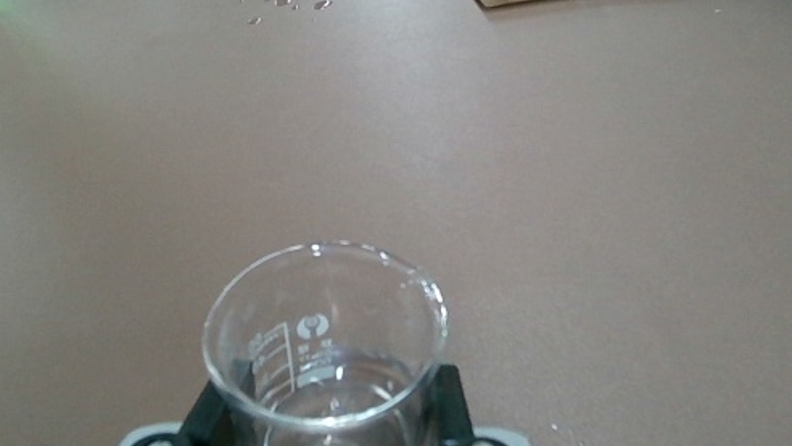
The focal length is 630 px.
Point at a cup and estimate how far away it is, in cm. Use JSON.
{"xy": [325, 337], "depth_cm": 16.7}
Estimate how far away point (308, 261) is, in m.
0.16
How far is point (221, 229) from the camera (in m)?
0.25
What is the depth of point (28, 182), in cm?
29.8
